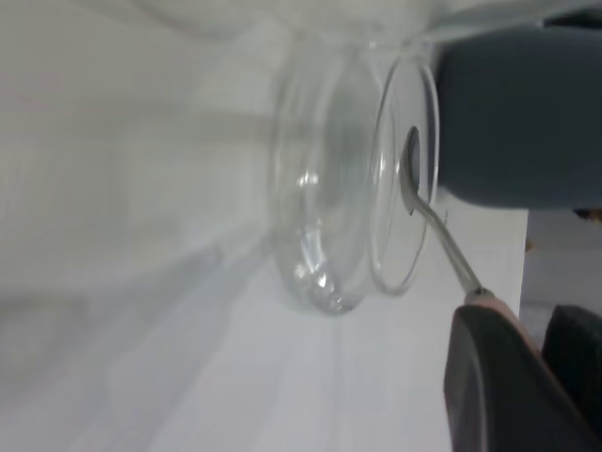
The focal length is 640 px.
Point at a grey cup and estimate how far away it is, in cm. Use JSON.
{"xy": [517, 117], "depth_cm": 28.5}
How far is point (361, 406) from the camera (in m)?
0.269
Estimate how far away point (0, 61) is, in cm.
9.5
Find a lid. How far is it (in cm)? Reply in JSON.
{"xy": [398, 253], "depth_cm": 29.4}
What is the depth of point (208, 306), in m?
0.152
